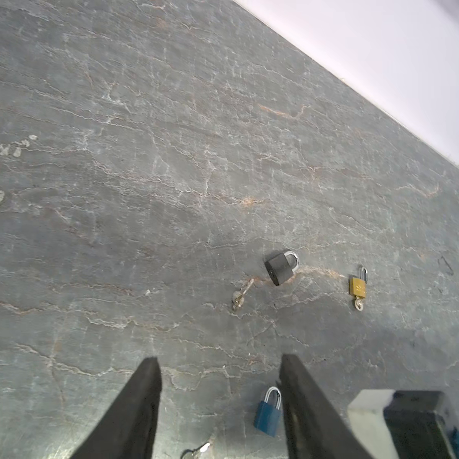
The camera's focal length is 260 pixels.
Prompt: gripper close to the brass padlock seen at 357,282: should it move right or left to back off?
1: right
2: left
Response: 2

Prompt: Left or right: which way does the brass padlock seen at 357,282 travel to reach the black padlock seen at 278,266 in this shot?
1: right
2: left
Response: 2

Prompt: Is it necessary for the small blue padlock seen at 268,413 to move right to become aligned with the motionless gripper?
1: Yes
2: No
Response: 2

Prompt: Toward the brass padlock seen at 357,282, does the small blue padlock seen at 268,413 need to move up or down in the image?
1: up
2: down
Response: 1

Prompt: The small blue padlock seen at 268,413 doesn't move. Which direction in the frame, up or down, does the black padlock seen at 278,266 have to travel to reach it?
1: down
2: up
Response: 1

